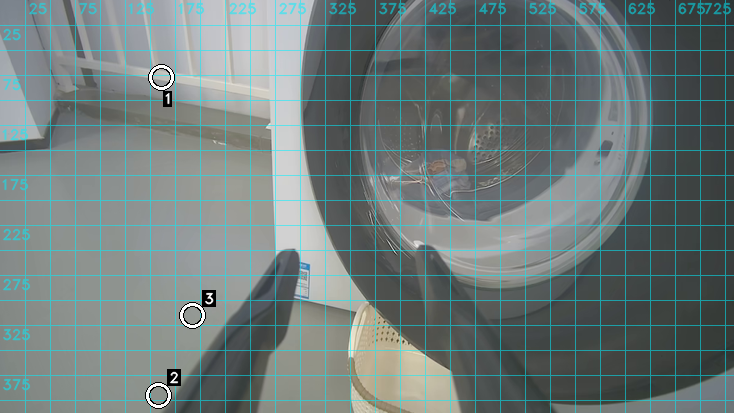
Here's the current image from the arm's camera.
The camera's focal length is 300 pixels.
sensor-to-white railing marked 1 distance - 126.3 cm
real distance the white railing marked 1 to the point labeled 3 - 117.8 cm
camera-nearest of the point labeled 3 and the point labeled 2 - The point labeled 2
